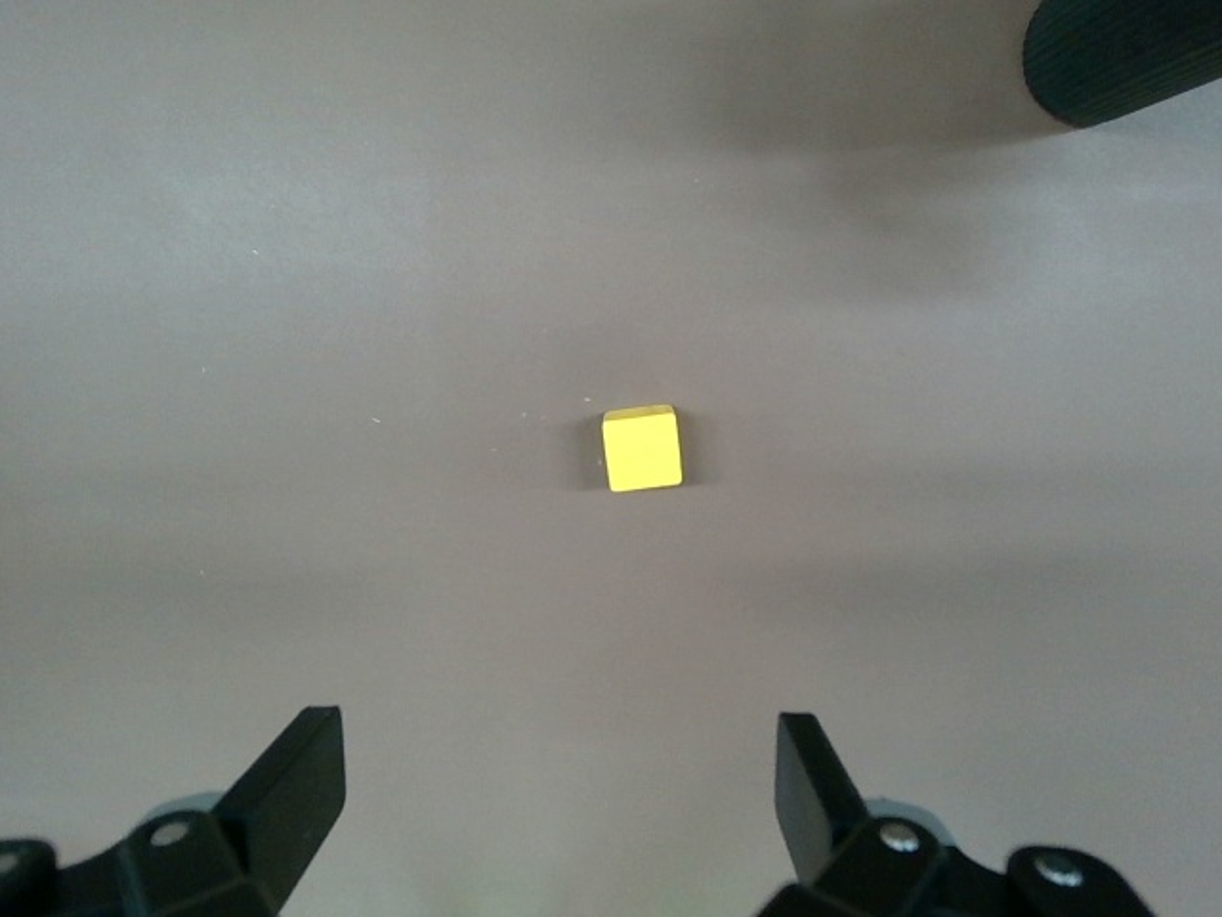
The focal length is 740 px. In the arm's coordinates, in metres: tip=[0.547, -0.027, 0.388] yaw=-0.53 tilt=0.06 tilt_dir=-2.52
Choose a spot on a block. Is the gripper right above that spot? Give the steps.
Block: pixel (640, 447)
Going straight down, the gripper lands at: (607, 467)
Error right in the picture ≈ 0.022 m
Error up in the picture ≈ 0.013 m
Picture right, in the arm's axes = (cos(yaw), sin(yaw)) = (cos(-0.53), sin(-0.53)) = (0.863, -0.506)
Picture up, in the arm's axes = (-sin(yaw), cos(yaw)) = (0.506, 0.863)
Move = error right · picture right + error up · picture up = 0.022 · (0.863, -0.506) + 0.013 · (0.506, 0.863) = (0.026, 0.000) m
Target = tip + move = (0.547, -0.027) + (0.026, 0.000) = (0.573, -0.027) m
Distance to move = √(0.026² + 0.000²) = 0.026 m
Lined up (within 0.02 m)? 0.026 ≥ 0.02, so no
